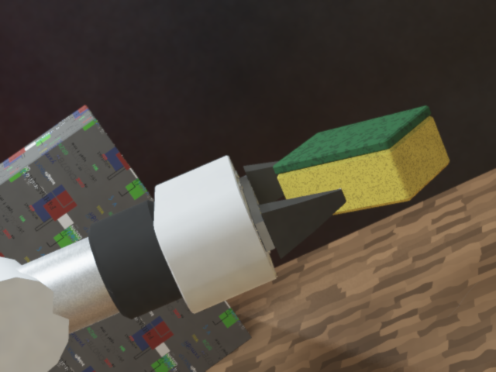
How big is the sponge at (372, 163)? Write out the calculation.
Real span ≈ 10.0 cm
Endpoints: (281, 186), (443, 146)
Apparent span = sqrt((443 - 281)^2 + (186 - 146)^2) = 167 px
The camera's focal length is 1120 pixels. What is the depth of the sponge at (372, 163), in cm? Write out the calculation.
Depth = focal length * real span / apparent span = 1120 * 10.0 / 167 = 67.1 cm
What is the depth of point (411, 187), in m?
0.640
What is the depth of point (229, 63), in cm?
109.9
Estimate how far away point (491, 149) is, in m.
1.101
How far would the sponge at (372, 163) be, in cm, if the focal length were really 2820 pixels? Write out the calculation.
Depth = focal length * real span / apparent span = 2820 * 10.0 / 167 = 168.9 cm
